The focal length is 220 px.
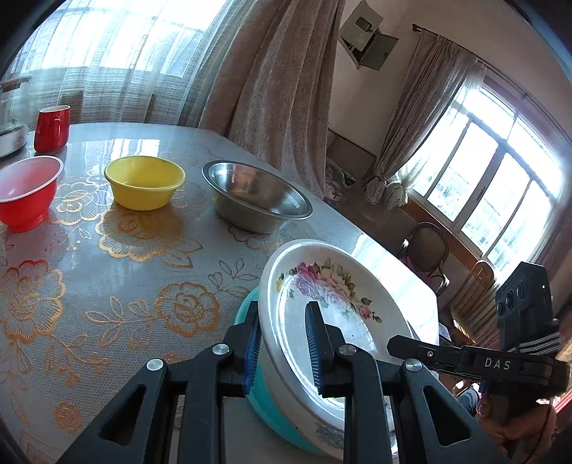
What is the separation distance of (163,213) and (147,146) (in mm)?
290

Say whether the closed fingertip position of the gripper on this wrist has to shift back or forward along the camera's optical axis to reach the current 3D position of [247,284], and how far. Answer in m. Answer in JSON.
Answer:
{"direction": "forward", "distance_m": 0.096}

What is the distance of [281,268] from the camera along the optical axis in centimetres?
14.5

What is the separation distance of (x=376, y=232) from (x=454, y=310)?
4.160 ft

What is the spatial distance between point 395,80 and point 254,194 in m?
2.35

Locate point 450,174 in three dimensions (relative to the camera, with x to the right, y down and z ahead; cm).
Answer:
(171.4, -77.7, 168.7)

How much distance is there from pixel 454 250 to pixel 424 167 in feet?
2.95

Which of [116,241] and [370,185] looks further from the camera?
[370,185]

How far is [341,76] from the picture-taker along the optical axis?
62.33 inches

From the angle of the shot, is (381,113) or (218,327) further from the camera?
(381,113)

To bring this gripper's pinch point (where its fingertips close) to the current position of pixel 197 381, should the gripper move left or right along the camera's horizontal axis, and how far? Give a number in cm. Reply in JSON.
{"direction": "left", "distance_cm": 2.8}

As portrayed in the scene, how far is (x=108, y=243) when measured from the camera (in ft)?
0.56

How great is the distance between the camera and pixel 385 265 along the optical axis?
45.0cm

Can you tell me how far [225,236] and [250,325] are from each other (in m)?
0.20

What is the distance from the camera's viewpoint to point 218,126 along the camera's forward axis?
88.1cm

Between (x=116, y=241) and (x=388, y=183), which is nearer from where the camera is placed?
(x=116, y=241)

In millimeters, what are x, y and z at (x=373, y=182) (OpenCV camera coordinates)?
(847, -633, 1886)

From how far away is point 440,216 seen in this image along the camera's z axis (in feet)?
6.08

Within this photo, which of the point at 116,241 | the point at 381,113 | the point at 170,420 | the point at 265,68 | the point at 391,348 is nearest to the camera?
the point at 170,420

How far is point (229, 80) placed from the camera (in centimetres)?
72.8

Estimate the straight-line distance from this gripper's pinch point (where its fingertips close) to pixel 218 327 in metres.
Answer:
0.07

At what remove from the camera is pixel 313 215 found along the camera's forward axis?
47.1 centimetres

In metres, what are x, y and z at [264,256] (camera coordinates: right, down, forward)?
(-0.025, 0.009, 0.280)

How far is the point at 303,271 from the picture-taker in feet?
0.56

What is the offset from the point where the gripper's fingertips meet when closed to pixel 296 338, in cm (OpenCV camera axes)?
(0.8, 2.4, 0.4)

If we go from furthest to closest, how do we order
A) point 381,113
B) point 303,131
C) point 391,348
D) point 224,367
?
point 381,113 → point 303,131 → point 391,348 → point 224,367

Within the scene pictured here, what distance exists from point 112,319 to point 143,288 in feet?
0.14
